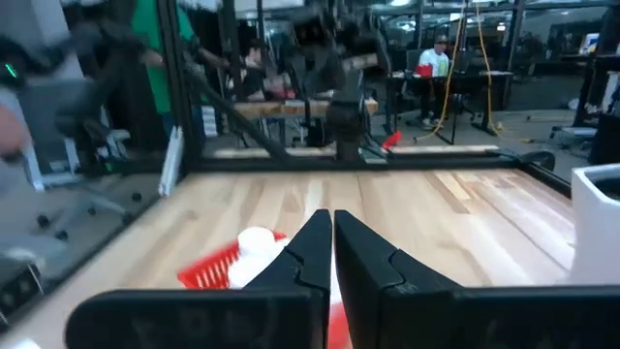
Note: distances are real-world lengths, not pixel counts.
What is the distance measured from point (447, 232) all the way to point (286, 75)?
1.066 feet

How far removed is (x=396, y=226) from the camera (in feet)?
1.55

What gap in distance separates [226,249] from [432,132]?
12.002 feet

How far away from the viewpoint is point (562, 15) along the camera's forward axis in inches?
149.01

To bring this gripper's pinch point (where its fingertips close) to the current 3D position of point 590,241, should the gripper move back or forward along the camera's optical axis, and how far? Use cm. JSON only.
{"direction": "forward", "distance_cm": 14.0}

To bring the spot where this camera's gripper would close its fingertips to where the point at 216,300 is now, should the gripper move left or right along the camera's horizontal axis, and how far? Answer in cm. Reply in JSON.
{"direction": "left", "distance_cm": 2.1}

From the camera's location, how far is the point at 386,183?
62.8 centimetres

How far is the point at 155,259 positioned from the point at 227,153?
17.14 inches

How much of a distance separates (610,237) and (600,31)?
441.6 cm

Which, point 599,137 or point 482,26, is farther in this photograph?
point 482,26

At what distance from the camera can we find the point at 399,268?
2.59 inches

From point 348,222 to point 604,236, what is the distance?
258 millimetres

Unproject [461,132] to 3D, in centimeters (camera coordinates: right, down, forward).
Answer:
(179.7, -47.0, 367.5)

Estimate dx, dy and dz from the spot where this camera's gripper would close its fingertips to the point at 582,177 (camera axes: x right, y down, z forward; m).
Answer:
(0.227, -0.014, 0.160)

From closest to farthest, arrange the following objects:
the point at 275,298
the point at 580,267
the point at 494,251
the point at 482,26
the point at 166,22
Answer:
1. the point at 275,298
2. the point at 580,267
3. the point at 494,251
4. the point at 166,22
5. the point at 482,26

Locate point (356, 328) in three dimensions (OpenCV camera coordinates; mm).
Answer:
(12, 38, 77)

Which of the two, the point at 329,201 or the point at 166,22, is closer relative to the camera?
the point at 329,201

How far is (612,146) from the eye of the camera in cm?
272.5

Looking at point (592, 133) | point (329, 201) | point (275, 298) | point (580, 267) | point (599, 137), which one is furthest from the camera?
point (592, 133)

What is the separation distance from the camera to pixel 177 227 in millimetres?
492

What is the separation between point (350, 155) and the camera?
0.70 metres

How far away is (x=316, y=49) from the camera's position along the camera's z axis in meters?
0.45

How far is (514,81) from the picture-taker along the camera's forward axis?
4068mm

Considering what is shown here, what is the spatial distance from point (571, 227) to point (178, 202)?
62.8 cm

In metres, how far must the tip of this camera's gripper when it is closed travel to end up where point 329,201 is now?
0.45

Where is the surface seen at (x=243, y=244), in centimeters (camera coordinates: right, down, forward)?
(-6.2, 7.0, 30.7)

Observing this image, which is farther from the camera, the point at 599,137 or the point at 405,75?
the point at 405,75
